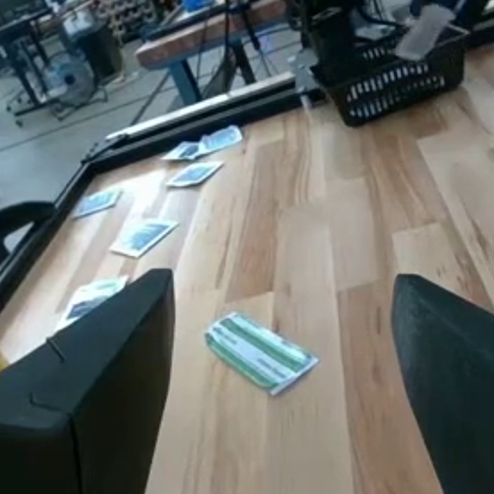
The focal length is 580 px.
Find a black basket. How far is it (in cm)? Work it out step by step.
Position in the image: (383, 83)
Endpoints: (330, 96), (464, 45)
Size in pixels = √((464 − 330)² + (96 − 45)²) = 143 px
Real size ≈ 15.3 cm
Distance = focal length × real size / size in pixels = 580 × 15.3 / 143 = 62.1 cm
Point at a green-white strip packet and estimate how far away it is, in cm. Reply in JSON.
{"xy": [264, 357], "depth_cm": 36.1}
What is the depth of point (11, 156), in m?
4.01
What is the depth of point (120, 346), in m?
0.07
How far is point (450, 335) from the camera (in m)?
0.09
